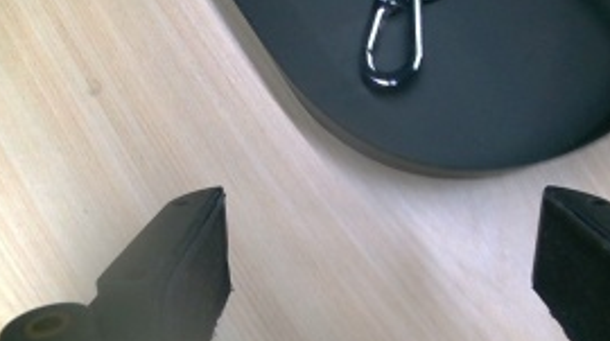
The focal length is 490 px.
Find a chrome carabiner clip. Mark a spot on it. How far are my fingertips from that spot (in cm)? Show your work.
Where the fingertips would meet: pixel (376, 217), depth ≈ 11.2 cm
Chrome carabiner clip: pixel (394, 3), depth ≈ 18.7 cm
Ahead = object depth - fingertip depth = 18.7 - 11.2 = 7.5 cm
Right of the fingertips ≈ 1.3 cm
Down from the fingertips ≈ -7.8 cm
Straight-line distance = √(ahead² + right² + down²) = √(7.5² + 1.3² + (-7.8)²) = 10.9 cm
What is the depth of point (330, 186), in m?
0.183
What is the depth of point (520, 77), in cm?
18.4
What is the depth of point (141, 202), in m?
0.185
